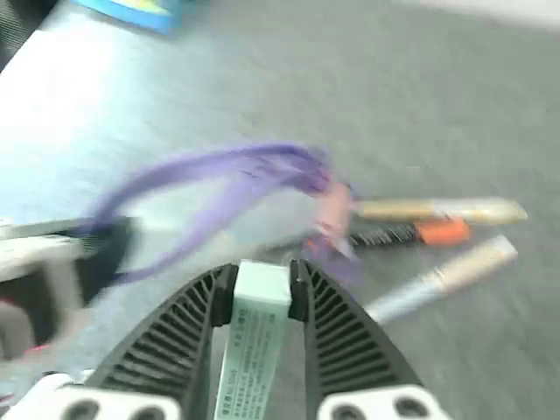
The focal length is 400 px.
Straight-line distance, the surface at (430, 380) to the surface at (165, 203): 31 centimeters.
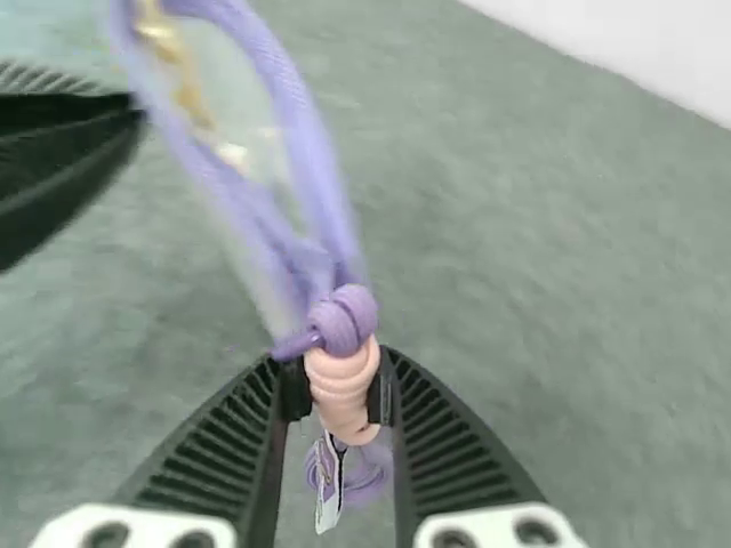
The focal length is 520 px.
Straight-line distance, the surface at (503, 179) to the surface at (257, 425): 34 centimeters.
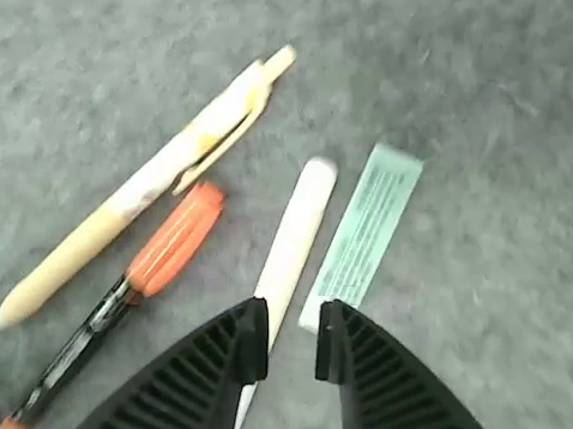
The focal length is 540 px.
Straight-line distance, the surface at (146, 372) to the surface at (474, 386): 12 centimeters.
